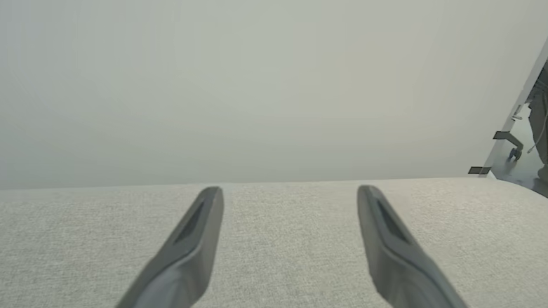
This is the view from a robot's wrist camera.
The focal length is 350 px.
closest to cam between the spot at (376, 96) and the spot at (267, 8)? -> the spot at (267, 8)
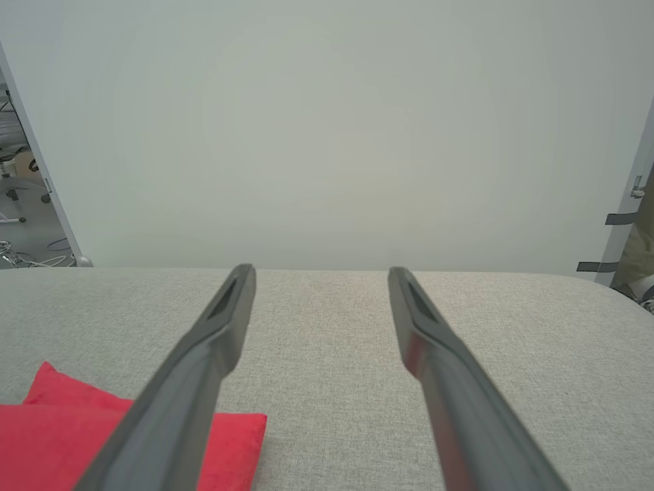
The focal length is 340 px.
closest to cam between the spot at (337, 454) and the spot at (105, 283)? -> the spot at (337, 454)
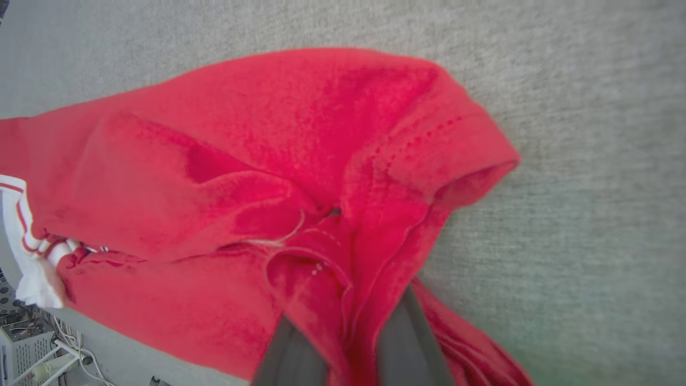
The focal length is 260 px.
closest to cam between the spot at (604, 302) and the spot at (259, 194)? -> the spot at (604, 302)
